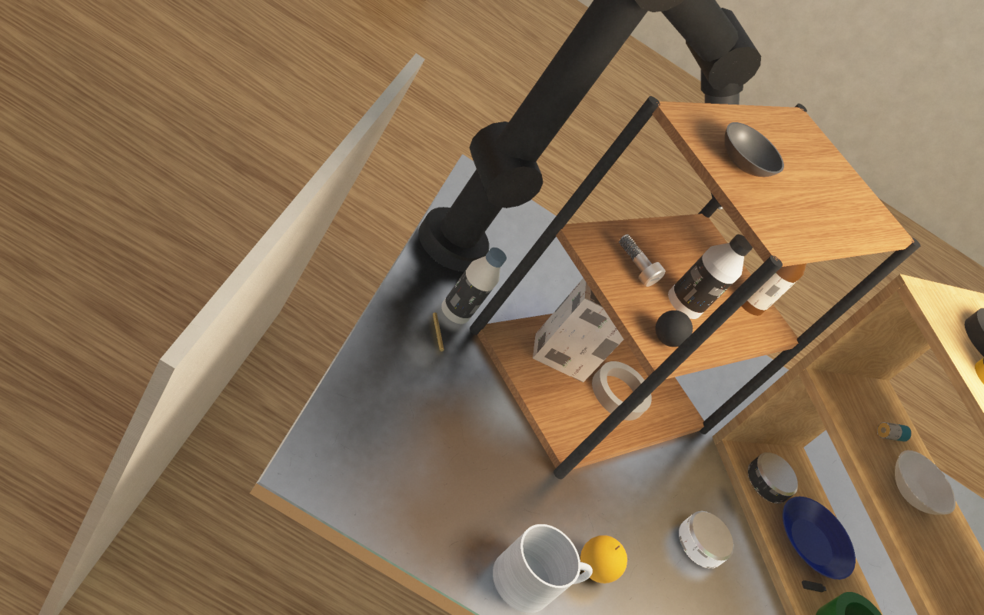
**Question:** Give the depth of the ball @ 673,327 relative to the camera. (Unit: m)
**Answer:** Approximately 1.41 metres.

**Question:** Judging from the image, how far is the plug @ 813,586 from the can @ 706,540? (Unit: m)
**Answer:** Approximately 0.22 metres.

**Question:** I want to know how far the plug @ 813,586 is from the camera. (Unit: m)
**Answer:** Roughly 1.65 metres.

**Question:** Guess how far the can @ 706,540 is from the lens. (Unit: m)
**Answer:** 1.58 metres from the camera.

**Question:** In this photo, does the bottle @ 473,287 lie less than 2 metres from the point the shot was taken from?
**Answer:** yes

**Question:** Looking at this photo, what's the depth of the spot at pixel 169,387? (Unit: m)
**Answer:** The spot at pixel 169,387 sits about 1.25 metres away.

